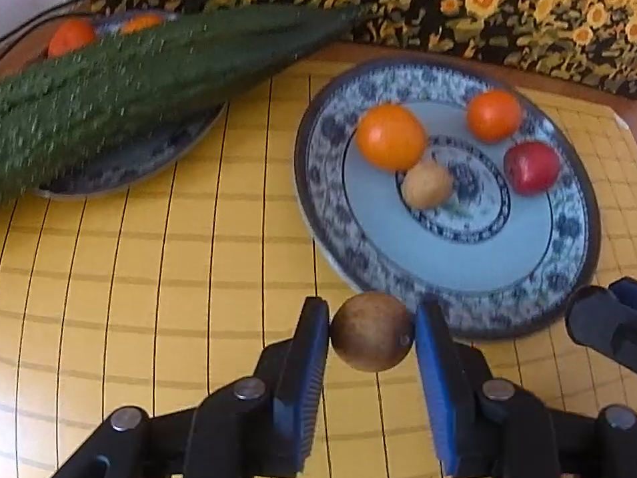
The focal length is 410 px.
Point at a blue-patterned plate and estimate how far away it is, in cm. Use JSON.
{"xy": [501, 257], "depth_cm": 20.2}
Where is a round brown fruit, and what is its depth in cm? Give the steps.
Location: (371, 329)
Edge pixels: (344, 360), (401, 302)
Size in the image = √((401 − 344)² + (360 − 302)²) = 81 px
True size ≈ 2.4 cm
Distance = focal length × true size / size in the image = 410 × 2.4 / 81 = 12.1 cm
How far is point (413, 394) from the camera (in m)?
0.162
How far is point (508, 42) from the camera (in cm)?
28.7
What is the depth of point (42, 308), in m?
0.139
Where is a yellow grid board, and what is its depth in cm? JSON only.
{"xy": [149, 296], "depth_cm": 15.8}
